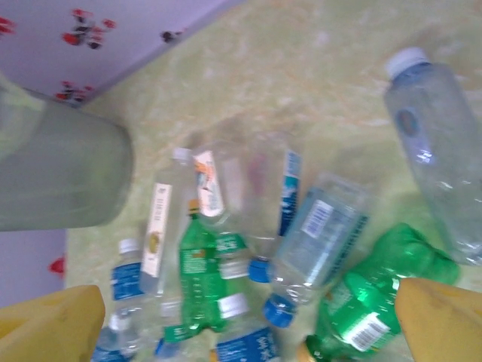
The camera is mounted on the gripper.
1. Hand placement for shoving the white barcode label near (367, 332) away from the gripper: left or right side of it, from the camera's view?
left
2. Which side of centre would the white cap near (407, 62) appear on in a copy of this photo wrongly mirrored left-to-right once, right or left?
left
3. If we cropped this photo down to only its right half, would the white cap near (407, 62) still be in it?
yes
